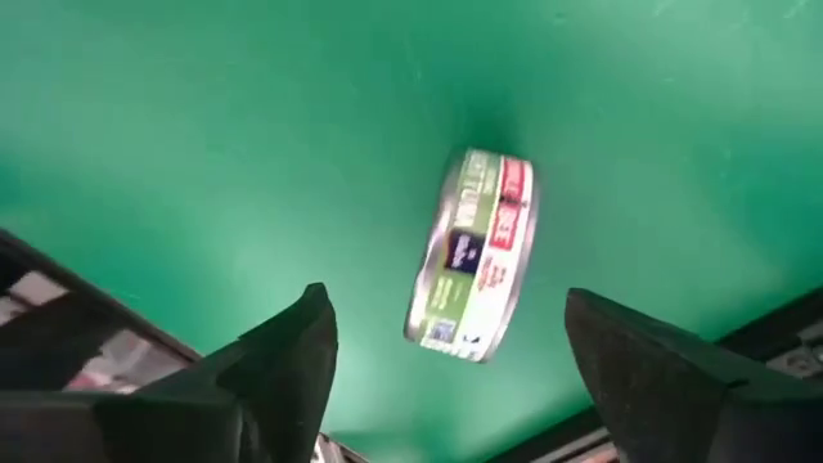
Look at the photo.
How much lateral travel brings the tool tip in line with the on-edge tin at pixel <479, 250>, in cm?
1.1 cm right.
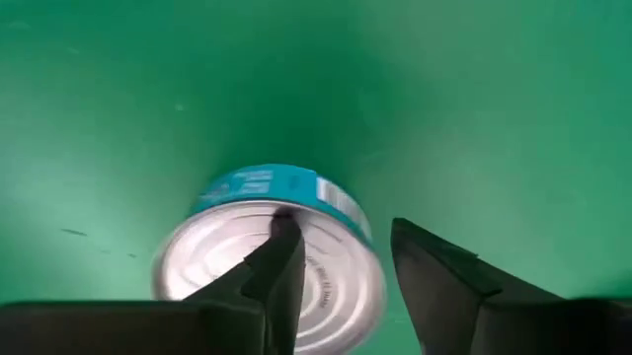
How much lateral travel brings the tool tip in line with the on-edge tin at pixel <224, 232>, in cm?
4.3 cm left.
